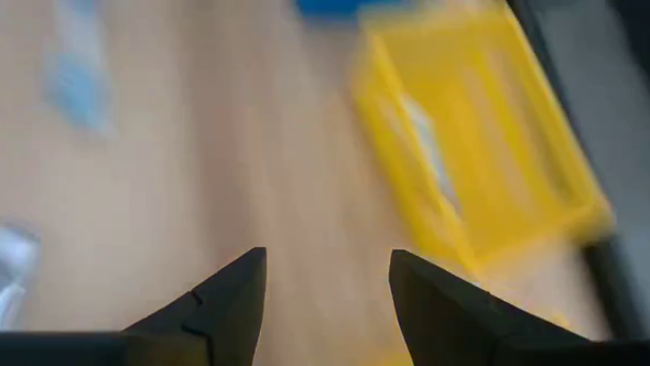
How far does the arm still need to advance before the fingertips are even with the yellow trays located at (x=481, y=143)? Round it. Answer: 17 centimeters forward.
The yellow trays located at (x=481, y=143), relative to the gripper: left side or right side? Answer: For the yellow trays located at (x=481, y=143), it's right.
